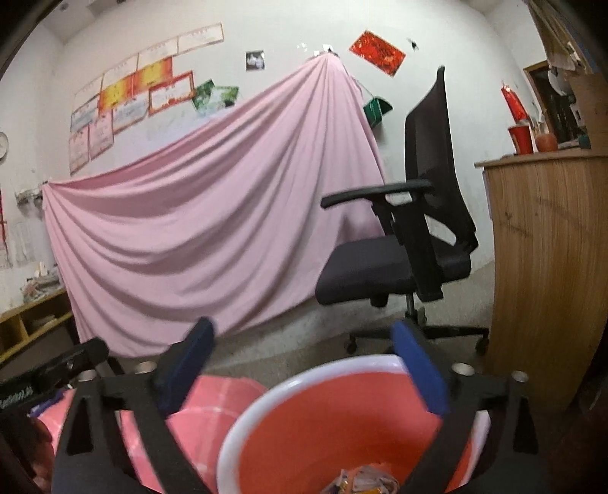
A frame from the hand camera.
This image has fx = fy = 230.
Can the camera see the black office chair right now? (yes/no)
Yes
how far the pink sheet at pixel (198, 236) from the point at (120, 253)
42.8cm
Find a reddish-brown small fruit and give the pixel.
I can't tell, because I don't see any reddish-brown small fruit.
